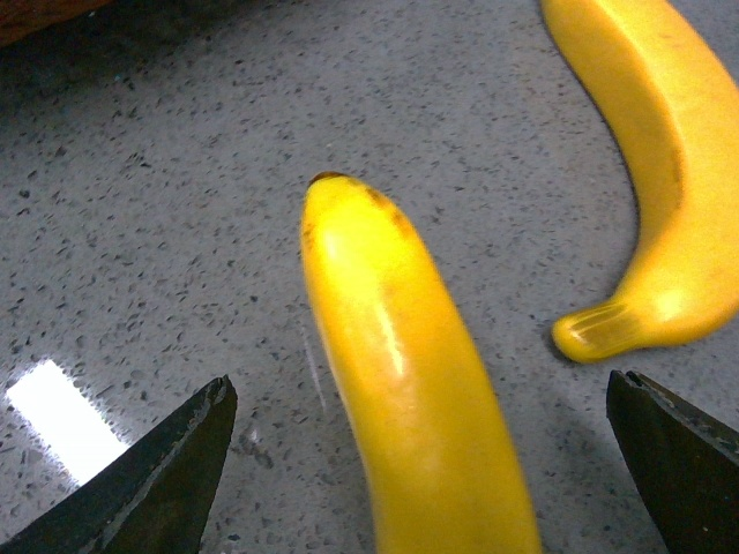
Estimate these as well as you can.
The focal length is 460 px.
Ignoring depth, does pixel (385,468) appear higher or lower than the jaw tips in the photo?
lower

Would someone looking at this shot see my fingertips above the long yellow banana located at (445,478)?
yes

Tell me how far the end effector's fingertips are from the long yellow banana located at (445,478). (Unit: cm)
2.1cm

